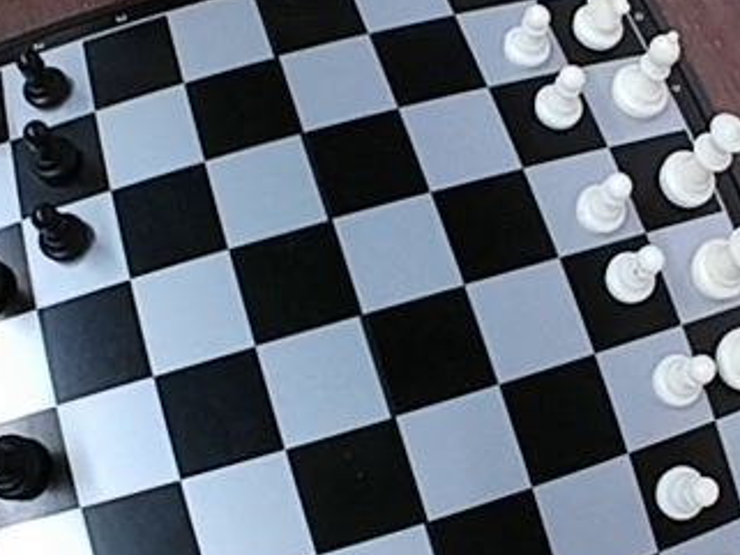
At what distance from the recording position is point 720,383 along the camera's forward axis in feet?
0.745

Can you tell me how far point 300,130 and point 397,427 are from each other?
0.325 ft

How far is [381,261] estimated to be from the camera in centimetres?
23.5

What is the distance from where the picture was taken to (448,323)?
9.06 inches

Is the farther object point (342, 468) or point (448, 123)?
point (448, 123)

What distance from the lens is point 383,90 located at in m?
0.254

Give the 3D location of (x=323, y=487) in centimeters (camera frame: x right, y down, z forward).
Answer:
(-1.3, 5.9, 21.4)

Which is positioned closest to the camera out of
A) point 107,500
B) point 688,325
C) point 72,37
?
point 107,500

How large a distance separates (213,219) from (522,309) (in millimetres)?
98

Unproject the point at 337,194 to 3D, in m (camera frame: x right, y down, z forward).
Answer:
(-0.010, -0.026, 0.242)

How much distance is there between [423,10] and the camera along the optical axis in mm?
265

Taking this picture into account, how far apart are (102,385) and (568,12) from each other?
0.666 ft

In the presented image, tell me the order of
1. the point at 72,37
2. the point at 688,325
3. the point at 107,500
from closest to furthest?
the point at 107,500 < the point at 688,325 < the point at 72,37

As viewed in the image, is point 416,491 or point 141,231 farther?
point 141,231

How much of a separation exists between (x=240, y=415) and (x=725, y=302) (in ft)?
0.510

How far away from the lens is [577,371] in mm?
227

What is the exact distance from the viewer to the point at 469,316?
0.758 ft

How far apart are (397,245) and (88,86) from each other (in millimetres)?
120

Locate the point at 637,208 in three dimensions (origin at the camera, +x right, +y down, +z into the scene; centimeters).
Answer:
(8.6, -2.3, 24.4)

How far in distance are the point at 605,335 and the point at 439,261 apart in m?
0.055

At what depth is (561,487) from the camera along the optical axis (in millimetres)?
216

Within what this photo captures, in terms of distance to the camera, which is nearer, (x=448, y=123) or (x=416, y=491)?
(x=416, y=491)

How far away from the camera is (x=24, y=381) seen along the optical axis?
220 mm
